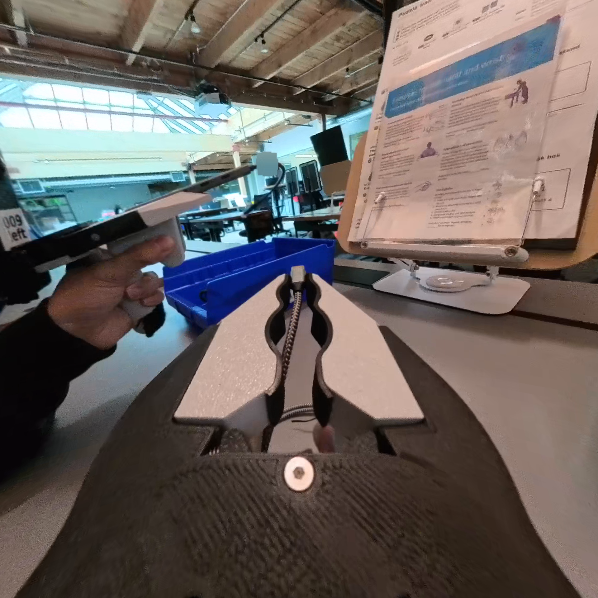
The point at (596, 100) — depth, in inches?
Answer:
roughly 10.7 in
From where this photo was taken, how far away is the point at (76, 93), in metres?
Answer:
roughly 4.511 m
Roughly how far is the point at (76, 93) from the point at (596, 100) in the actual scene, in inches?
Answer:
roughly 274.8 in
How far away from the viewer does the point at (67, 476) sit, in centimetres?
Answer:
roughly 21.7 cm
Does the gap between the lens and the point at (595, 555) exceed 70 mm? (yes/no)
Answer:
yes
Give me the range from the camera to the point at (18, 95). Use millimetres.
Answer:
roughly 4116 mm
